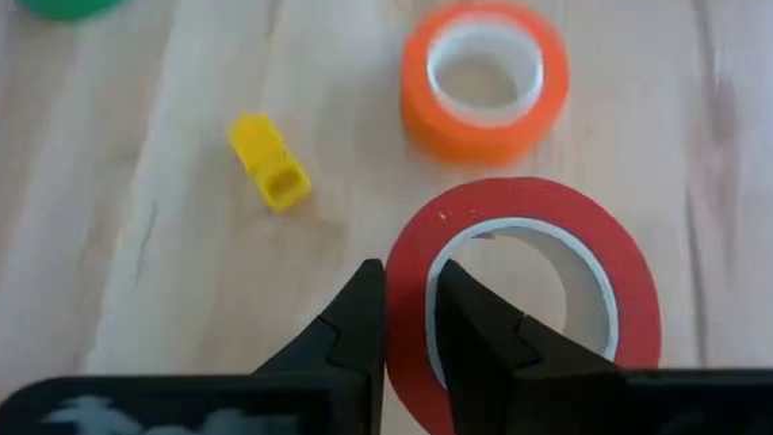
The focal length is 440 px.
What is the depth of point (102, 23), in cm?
19.9
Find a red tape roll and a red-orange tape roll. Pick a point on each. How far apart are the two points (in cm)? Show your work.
Red tape roll: at (498, 203), depth ≈ 10.1 cm
Red-orange tape roll: at (492, 29), depth ≈ 16.8 cm
Gap in the image plane ≈ 7.0 cm
Depth gap = 16.8 - 10.1 = 6.7 cm
Total distance = √(gap in the image plane² + depth gap²) = √(7.0² + 6.7²) = 9.7 cm
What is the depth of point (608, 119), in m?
0.180
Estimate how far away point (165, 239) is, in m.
0.172
